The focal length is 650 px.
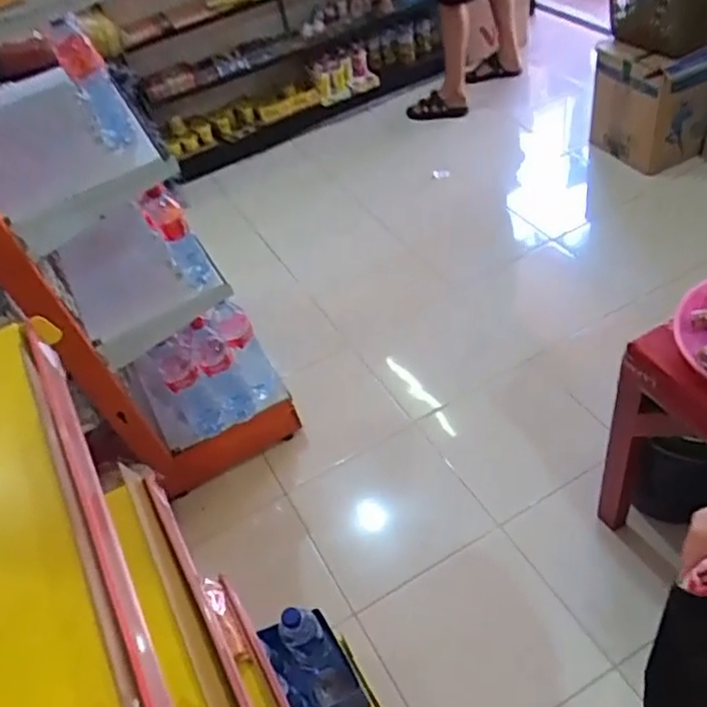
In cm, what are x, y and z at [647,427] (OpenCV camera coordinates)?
(54.9, 14.2, 116.3)

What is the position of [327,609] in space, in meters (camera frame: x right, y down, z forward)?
(-0.068, 0.710, 1.719)

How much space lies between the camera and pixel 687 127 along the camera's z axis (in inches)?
90.65

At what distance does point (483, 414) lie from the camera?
2013mm

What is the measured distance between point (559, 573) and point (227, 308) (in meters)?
1.047

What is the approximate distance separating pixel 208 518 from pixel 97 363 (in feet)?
1.737

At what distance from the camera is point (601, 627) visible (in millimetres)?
1324

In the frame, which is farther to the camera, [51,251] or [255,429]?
[255,429]

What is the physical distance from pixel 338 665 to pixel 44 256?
1035 millimetres

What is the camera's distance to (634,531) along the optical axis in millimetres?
1471

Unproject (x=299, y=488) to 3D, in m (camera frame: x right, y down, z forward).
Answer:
(-0.149, 0.398, 1.845)

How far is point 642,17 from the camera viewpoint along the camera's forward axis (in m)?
1.991

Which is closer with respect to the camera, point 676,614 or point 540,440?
point 676,614

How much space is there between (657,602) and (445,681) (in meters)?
0.496

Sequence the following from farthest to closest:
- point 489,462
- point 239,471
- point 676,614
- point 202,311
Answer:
point 489,462, point 239,471, point 202,311, point 676,614

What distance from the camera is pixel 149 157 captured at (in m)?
1.434

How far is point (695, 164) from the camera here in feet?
7.609

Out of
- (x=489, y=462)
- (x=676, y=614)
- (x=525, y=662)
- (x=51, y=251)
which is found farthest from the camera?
(x=489, y=462)

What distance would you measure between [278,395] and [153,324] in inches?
16.07

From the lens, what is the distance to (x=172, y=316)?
5.392ft

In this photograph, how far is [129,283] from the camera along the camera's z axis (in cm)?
158.5

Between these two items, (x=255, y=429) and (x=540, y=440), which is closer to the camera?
(x=255, y=429)

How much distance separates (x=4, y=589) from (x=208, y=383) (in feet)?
4.441
